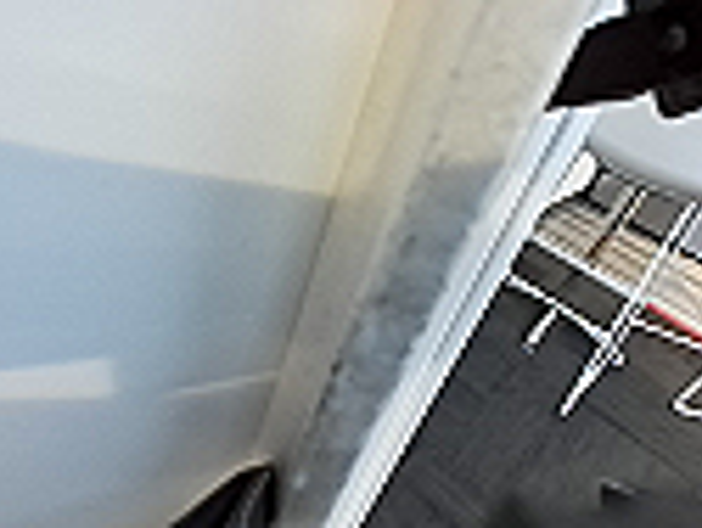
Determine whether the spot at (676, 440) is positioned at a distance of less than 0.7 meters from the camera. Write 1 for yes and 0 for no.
0
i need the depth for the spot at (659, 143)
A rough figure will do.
~1.4 meters
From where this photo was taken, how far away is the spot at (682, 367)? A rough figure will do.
~2.1 meters
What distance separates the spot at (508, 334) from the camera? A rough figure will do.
~2.0 meters
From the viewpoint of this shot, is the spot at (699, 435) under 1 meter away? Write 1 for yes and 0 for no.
0
